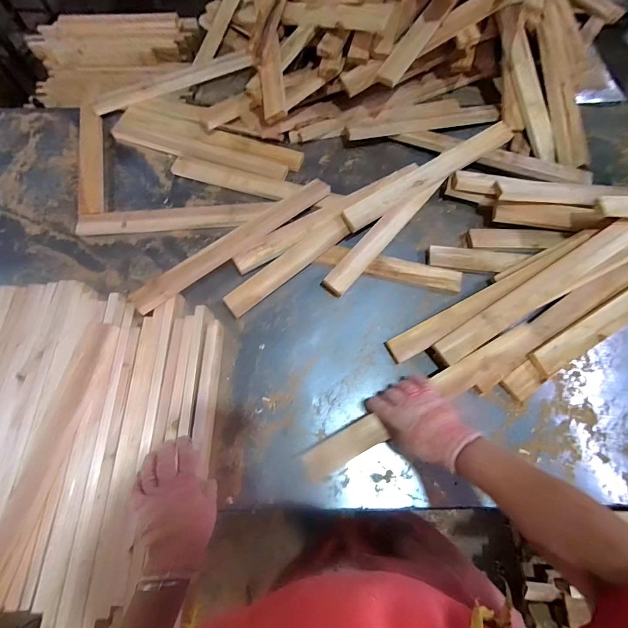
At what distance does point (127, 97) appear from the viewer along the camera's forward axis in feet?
2.927

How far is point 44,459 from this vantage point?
526mm

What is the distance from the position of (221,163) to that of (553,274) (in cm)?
81.0

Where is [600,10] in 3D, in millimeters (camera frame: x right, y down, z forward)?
(871, -923, 972)

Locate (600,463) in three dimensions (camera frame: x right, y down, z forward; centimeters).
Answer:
(52.8, 27.6, 59.0)

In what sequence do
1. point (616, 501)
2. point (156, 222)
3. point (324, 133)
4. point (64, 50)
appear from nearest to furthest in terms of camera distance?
point (616, 501) → point (156, 222) → point (324, 133) → point (64, 50)

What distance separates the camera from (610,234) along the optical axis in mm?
665

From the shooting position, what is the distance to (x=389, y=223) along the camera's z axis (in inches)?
27.98

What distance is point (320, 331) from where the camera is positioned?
26.66 inches

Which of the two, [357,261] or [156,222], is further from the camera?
[156,222]

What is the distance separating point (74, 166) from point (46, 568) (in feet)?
2.870

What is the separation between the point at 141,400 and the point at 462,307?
0.639 metres

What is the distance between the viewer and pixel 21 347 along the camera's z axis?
61.5 cm

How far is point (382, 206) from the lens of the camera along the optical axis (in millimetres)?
710

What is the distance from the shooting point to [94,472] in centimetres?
53.3

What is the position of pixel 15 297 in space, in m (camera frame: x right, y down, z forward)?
(-0.612, -0.034, 0.655)

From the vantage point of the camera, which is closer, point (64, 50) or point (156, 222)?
point (156, 222)

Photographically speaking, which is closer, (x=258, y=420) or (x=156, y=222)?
(x=258, y=420)

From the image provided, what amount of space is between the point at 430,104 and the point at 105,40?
1.160 meters

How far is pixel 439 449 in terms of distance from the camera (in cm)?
45.3

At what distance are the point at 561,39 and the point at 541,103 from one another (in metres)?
0.259

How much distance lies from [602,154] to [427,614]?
1.223 metres

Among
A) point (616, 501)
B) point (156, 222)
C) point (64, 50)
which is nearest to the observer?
point (616, 501)
